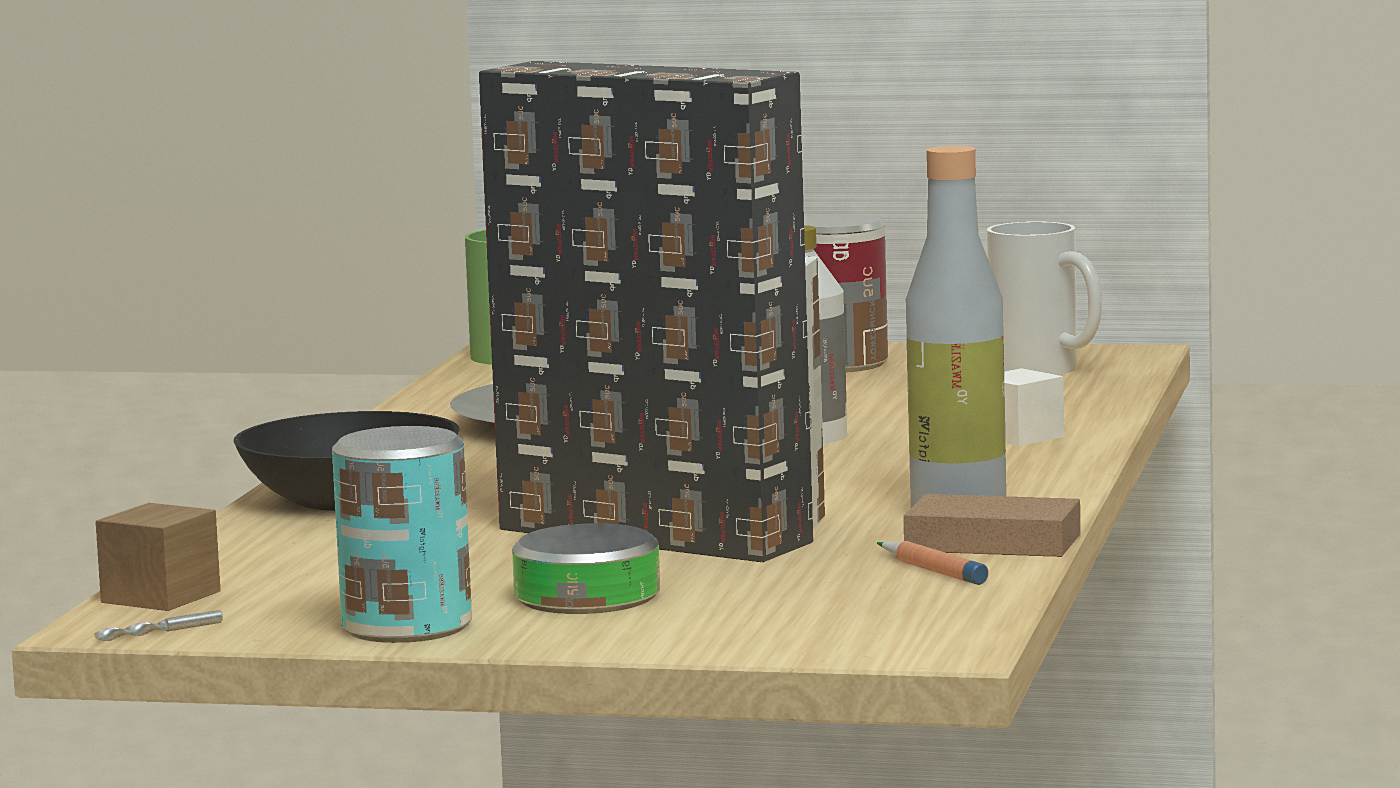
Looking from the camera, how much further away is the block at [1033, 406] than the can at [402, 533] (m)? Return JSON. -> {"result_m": 0.47}
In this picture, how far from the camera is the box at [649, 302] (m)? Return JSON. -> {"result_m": 2.33}
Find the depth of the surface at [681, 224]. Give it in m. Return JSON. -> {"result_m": 2.31}
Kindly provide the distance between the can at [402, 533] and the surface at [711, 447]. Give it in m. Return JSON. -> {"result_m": 0.25}
